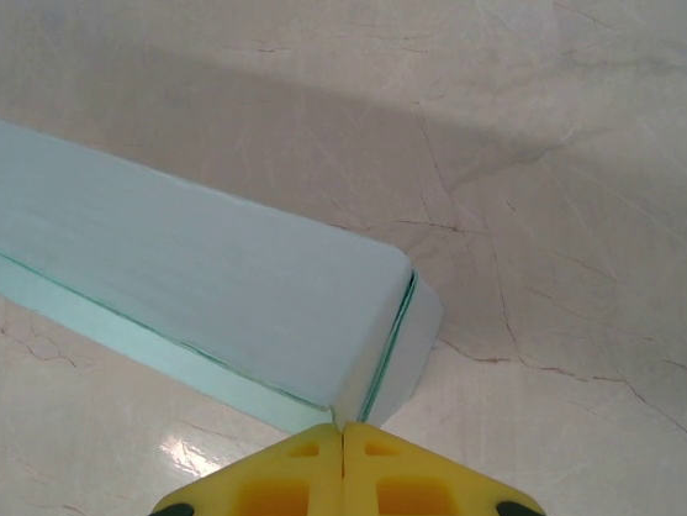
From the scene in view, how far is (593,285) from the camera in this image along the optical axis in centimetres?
18.2

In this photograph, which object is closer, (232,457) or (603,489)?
(603,489)

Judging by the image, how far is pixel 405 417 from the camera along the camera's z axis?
192mm

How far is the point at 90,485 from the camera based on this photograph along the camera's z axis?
224 millimetres

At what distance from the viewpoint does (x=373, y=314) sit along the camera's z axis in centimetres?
9.0

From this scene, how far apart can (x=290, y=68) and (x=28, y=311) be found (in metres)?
0.183

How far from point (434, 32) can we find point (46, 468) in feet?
0.902

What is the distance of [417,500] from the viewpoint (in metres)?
0.071

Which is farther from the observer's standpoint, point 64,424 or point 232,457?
point 64,424

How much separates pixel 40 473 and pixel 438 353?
0.203m

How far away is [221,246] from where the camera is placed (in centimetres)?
10.0

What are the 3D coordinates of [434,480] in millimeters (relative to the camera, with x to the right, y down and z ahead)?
(13, 32, 69)

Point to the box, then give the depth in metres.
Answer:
[168, 279], 0.095 metres

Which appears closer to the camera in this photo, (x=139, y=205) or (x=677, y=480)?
(x=139, y=205)

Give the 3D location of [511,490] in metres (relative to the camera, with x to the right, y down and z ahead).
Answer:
(0.022, 0.031, 0.064)

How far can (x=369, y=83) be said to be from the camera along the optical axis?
0.715 ft

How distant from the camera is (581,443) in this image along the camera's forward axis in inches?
6.90

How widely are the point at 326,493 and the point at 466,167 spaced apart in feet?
0.532
